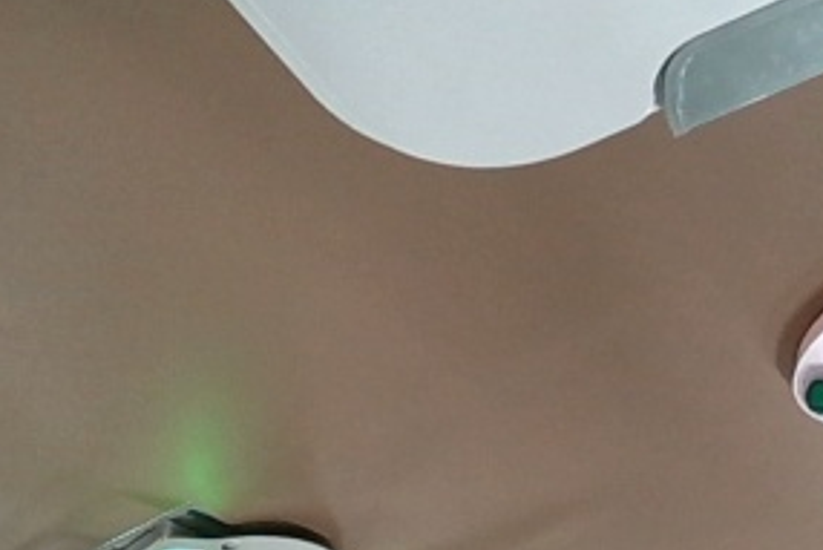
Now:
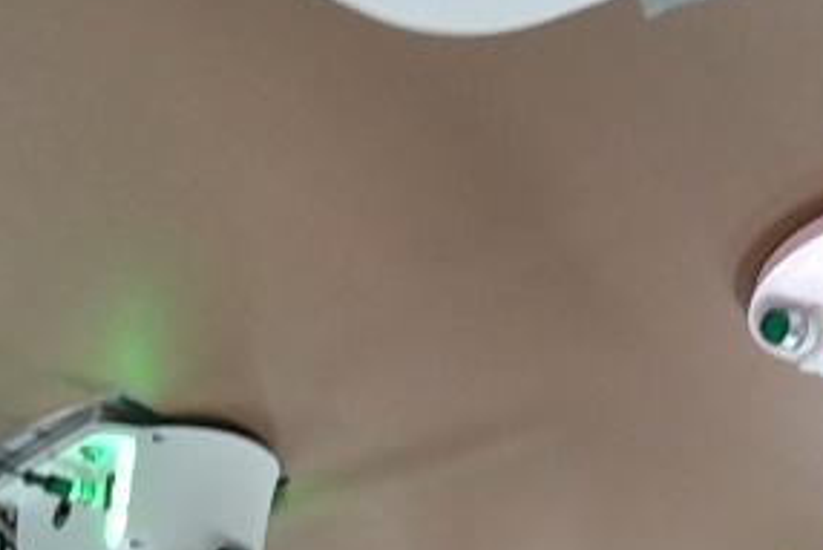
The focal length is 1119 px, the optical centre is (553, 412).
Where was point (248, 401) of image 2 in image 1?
[312, 505]
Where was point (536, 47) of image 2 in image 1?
[568, 154]
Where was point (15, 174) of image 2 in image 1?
[86, 311]
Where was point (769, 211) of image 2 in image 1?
[805, 286]
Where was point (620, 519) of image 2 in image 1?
out of view
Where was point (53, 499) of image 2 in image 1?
out of view
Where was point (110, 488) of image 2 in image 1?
out of view
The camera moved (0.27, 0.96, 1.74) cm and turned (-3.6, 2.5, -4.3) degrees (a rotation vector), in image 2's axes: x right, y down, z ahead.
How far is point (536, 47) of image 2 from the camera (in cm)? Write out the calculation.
In image 1: (568, 154)
Lens distortion: small
Without the rotation = (568, 154) rotated by (3.6, -2.5, 4.3) degrees = (541, 79)
Parallax in y = 79 - 47 = 32 px
Pixels from centre = 79 - 412 = -333 px
Depth = (focal length × move down - pixels from centre × move ahead) / parallax = (1119 × 0.96 - (-333) × 1.74) / 32 = (1074.24 - (-579.42)) / 32 = 1653.66 / 32 = 51.7 cm
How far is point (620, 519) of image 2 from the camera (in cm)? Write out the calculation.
In image 1: out of view, so can't triangulate
Depth ≈ 105.4 cm
